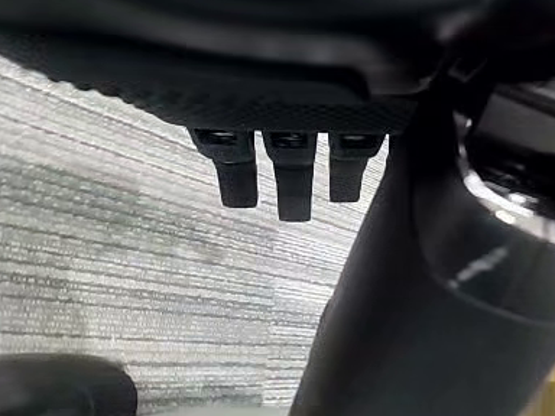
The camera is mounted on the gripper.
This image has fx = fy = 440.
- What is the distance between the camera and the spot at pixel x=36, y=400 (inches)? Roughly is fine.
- 9 in from the camera.
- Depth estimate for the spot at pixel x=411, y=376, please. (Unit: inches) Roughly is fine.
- It's about 2 in away.
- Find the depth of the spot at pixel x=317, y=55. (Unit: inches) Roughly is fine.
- Maybe 2 in.
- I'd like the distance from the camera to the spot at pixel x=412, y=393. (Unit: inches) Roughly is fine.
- The camera is 2 in from the spot at pixel x=412, y=393.
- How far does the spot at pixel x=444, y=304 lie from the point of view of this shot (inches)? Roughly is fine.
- The depth is 2 in.
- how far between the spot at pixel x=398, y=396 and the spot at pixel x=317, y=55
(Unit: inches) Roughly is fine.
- 2 in or so.
